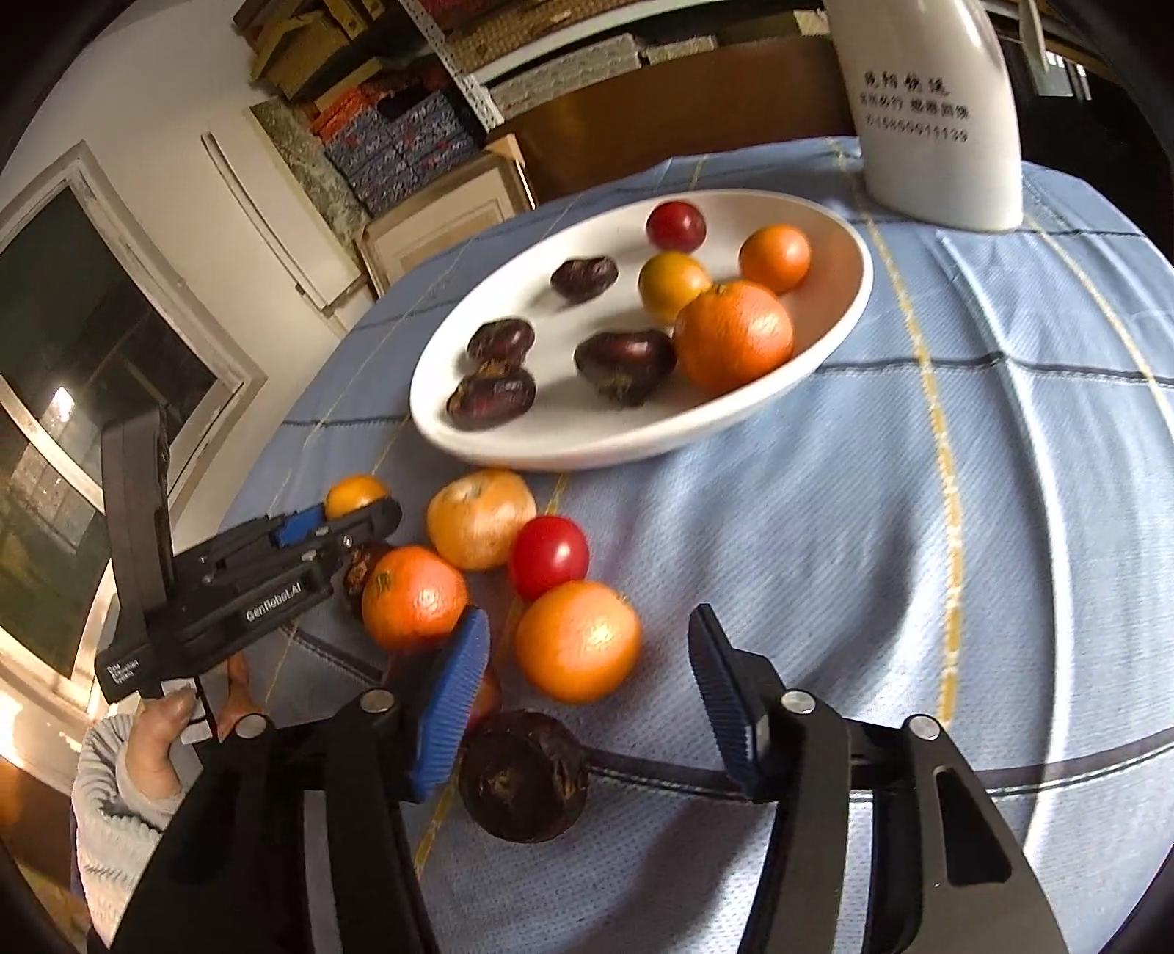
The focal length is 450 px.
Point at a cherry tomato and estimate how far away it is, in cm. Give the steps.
Pixel: (549, 557)
Edges: (507, 571), (586, 535)
Size in pixels = sqrt((586 - 507)**2 + (571 - 535)**2) = 87 px
Real size ~ 3.0 cm
Distance = focal length * real size / size in pixels = 450 * 3.0 / 87 = 15.5 cm
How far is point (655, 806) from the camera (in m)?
0.107
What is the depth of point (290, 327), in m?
1.091
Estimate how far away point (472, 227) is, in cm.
105.4
